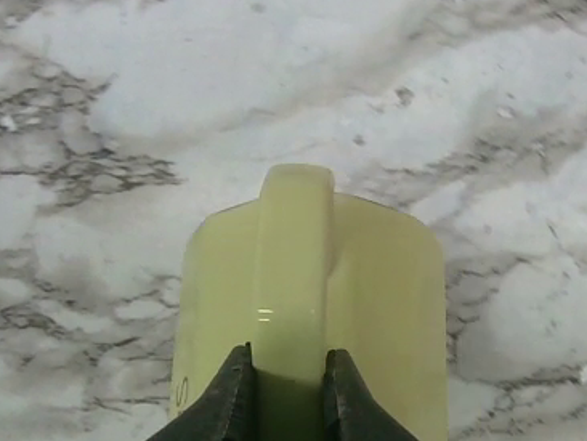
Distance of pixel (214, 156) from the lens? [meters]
0.282 m or so.
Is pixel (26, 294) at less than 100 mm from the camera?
no
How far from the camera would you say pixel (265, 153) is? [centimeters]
It's roughly 27.6 cm from the lens.
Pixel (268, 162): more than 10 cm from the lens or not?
yes
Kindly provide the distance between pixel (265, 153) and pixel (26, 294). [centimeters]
13.3 cm or so.
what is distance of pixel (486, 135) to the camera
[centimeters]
Somewhere near 25.4 cm.
